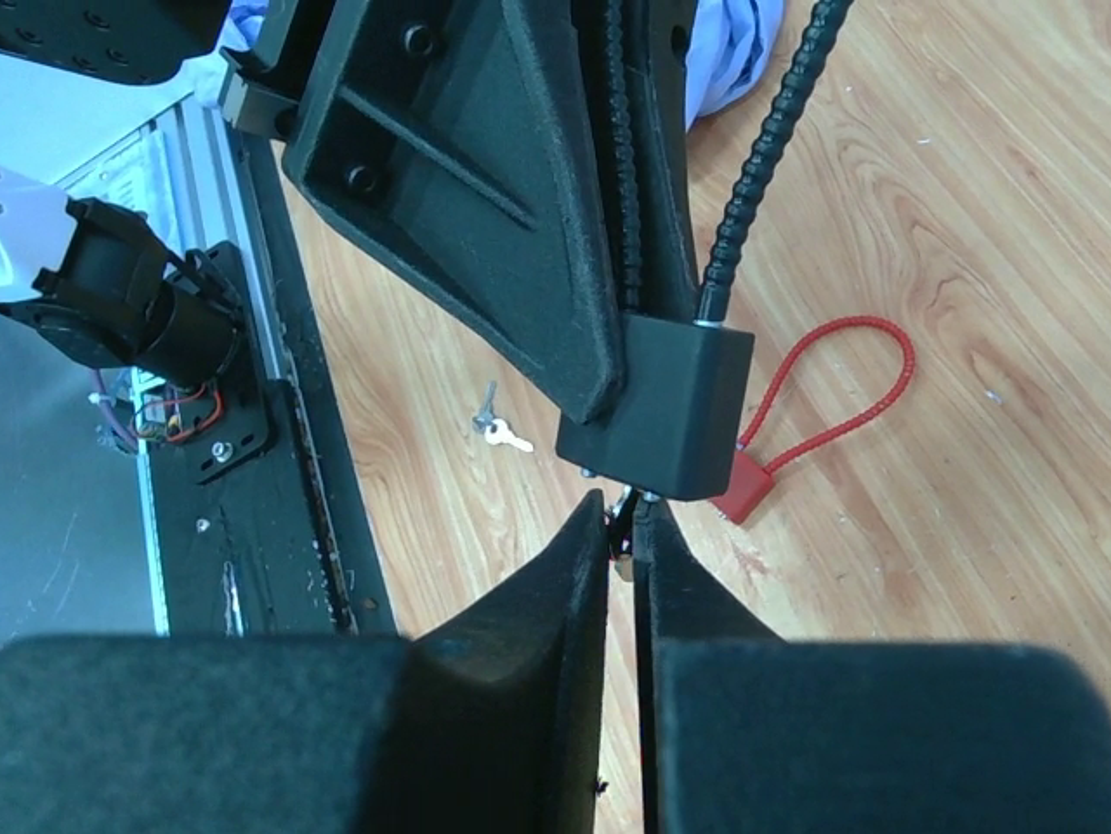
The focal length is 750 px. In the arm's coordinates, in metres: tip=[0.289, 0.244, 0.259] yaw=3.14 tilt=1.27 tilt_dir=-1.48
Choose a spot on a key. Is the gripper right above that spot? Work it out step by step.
Key: at (499, 433)
Going straight down, the gripper lands at: (628, 510)
Gap right in the image ≈ -0.169 m
Gap up in the image ≈ 0.126 m
Image right, in the arm's axes = (cos(yaw), sin(yaw)) = (cos(3.14), sin(3.14)) = (-1.000, 0.002)
Image up, in the arm's axes = (-sin(yaw), cos(yaw)) = (-0.002, -1.000)
Move = gap right × image right + gap up × image up = -0.169 × (-1.000, 0.002) + 0.126 × (-0.002, -1.000) = (0.169, -0.126) m
Goal = tip + move = (0.289, 0.244) + (0.169, -0.126) = (0.458, 0.118) m
Length of the move = √(0.169² + (-0.126)²) = 0.211 m
Lined up (within 0.02 m)? 0.211 ≥ 0.02, so no
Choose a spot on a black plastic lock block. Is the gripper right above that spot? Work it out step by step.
Black plastic lock block: at (657, 443)
Going straight down, the gripper lands at: (628, 510)
Gap right in the image ≈ 0.012 m
Gap up in the image ≈ 0.006 m
Image right, in the arm's axes = (cos(yaw), sin(yaw)) = (cos(3.14), sin(3.14)) = (-1.000, 0.002)
Image up, in the arm's axes = (-sin(yaw), cos(yaw)) = (-0.002, -1.000)
Move = gap right × image right + gap up × image up = 0.012 × (-1.000, 0.002) + 0.006 × (-0.002, -1.000) = (-0.012, -0.006) m
Goal = tip + move = (0.289, 0.244) + (-0.012, -0.006) = (0.277, 0.238) m
Length of the move = √((-0.012)² + (-0.006)²) = 0.013 m
Lined up (within 0.02 m)? 0.013 < 0.02, so yes
